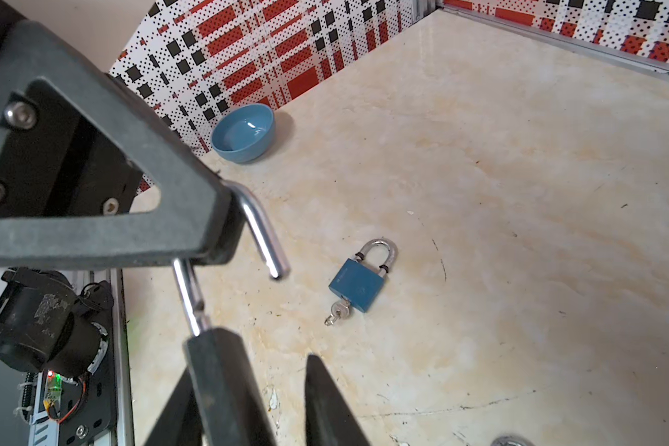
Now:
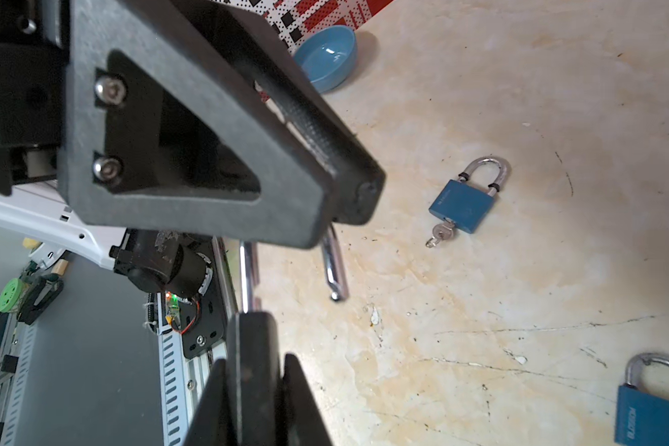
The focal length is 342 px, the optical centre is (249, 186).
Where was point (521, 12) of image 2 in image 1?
[408, 116]
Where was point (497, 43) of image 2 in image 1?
[390, 139]
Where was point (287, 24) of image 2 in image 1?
[214, 95]
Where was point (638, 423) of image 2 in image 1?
out of view
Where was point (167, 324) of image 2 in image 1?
[43, 411]
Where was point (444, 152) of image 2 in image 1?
[344, 231]
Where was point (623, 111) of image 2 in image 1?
[481, 209]
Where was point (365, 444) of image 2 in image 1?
out of view
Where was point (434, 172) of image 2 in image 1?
[335, 250]
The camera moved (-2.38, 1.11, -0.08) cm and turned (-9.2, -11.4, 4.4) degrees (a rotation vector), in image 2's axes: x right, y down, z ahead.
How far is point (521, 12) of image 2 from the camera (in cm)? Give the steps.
Same point in image 1: (408, 116)
Lens distortion: small, but non-square pixels can throw off triangulation
Depth ≈ 42.8 cm
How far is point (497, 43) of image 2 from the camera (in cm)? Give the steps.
Same point in image 1: (390, 139)
Lens distortion: small, but non-square pixels can throw off triangulation
Depth ≈ 42.6 cm
